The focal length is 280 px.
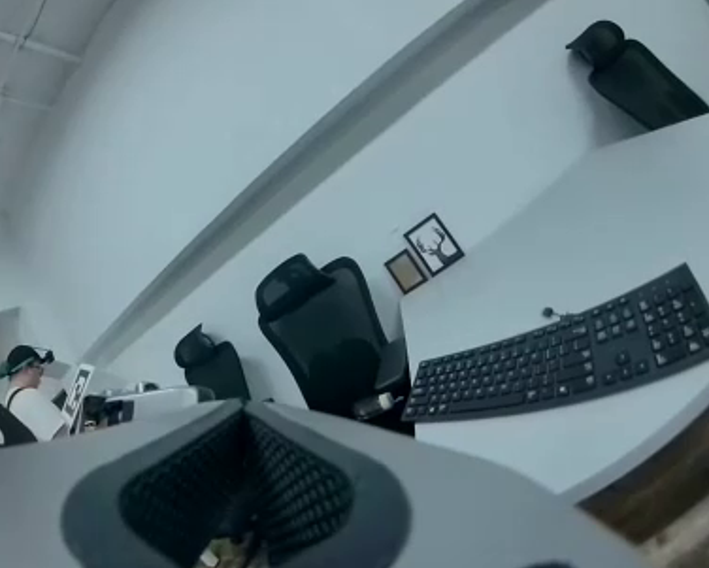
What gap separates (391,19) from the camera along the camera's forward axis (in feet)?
2.85

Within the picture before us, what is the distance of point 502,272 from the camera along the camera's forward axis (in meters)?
0.76

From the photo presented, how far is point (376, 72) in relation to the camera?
91.4 centimetres

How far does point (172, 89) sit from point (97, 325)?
4.797 feet

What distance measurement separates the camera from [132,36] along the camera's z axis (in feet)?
2.92

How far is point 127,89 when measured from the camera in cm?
96.3

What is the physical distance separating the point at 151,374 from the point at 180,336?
417mm

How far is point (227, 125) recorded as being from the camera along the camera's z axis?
985 mm

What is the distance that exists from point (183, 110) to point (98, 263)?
100.9 cm

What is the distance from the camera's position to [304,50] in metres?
0.90

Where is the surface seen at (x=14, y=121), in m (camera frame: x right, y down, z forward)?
(-2.144, -1.101, 0.824)

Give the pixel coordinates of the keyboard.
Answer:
(568, 346)

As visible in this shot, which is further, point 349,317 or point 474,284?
point 349,317

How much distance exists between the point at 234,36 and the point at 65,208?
1.48 meters

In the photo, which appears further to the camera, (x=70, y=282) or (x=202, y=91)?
(x=70, y=282)

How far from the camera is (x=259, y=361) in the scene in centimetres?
132.5

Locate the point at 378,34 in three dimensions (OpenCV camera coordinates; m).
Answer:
(0.151, -0.906, 0.881)
